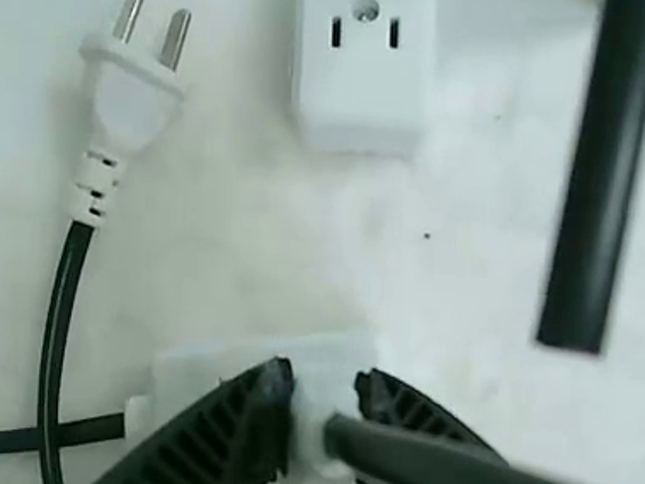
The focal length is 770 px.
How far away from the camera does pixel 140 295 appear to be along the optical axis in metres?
0.174

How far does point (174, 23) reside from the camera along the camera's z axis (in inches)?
7.31

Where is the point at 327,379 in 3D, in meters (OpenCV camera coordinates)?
(0.001, 0.023, 0.128)

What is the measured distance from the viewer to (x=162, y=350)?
170 millimetres

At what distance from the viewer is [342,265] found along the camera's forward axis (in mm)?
172

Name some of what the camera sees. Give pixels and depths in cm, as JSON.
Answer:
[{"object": "white two-prong plug", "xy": [133, 72], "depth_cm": 17.0}, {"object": "white outlet block", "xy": [363, 29], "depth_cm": 16.3}]

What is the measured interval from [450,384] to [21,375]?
0.094m

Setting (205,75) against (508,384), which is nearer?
(508,384)

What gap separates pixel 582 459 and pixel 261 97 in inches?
4.27

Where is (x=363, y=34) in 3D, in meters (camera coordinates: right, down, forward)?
(0.009, -0.043, 0.163)

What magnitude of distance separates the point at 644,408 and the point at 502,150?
0.213 ft

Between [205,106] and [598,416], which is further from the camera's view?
[205,106]

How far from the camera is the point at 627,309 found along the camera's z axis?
0.542 feet

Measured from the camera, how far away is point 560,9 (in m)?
0.183

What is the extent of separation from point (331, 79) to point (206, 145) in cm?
3.7

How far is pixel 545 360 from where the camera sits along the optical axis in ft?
0.538

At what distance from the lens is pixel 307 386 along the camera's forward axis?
0.129 metres

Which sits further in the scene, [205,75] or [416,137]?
[205,75]
